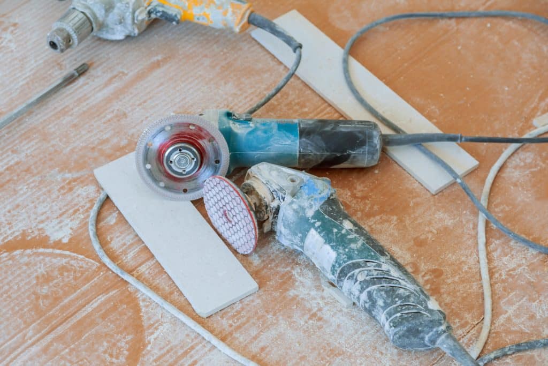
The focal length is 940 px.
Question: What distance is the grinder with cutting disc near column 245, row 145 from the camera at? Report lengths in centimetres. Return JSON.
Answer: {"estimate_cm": 114.5}

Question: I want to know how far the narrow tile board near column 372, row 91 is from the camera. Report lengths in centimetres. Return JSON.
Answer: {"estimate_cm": 128.1}

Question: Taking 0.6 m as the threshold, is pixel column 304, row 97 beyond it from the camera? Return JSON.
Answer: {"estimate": true}

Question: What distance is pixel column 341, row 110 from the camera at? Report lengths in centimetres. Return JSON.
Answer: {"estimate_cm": 126.1}

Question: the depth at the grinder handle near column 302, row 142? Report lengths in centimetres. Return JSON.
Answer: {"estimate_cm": 115.0}

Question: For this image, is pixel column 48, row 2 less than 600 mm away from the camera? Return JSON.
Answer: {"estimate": false}

